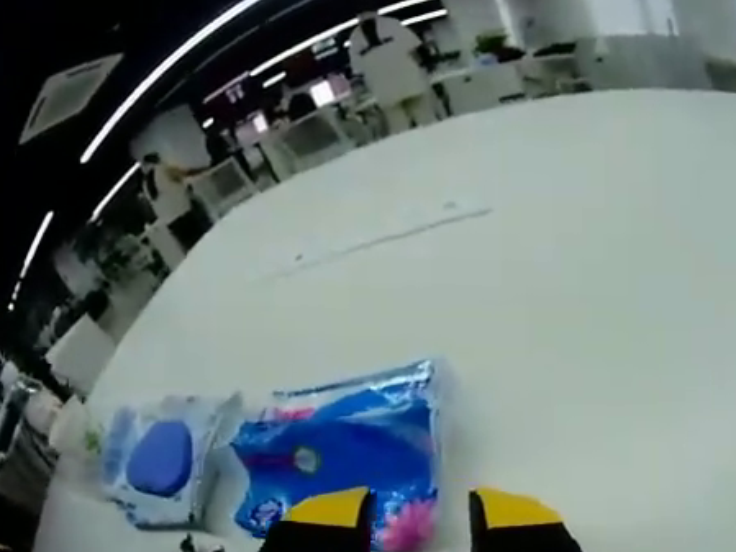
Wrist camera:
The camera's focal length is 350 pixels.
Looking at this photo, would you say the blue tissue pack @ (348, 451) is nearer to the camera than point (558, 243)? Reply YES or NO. YES
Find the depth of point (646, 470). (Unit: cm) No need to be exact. 10 cm
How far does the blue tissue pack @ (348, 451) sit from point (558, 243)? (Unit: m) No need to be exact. 0.23 m
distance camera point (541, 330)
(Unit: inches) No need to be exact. 8 in
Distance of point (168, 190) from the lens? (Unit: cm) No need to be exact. 277 cm
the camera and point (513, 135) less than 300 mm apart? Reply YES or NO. NO
